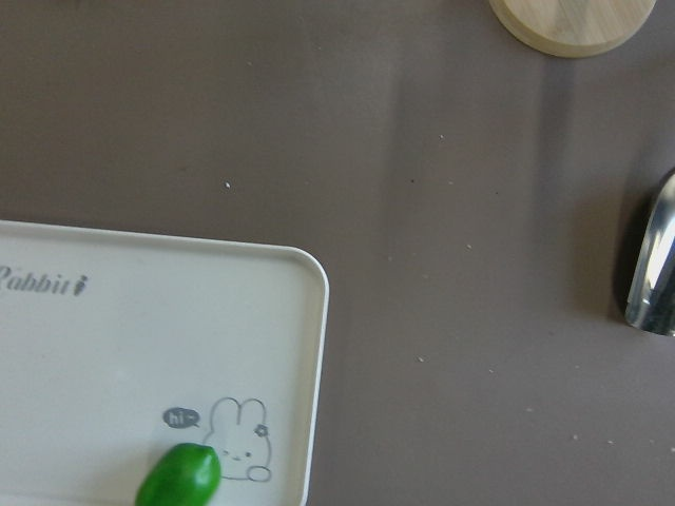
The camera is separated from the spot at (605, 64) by 16.0 inches.
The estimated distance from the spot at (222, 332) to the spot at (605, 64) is 15.1 inches.
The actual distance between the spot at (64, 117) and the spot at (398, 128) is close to 10.7 inches.
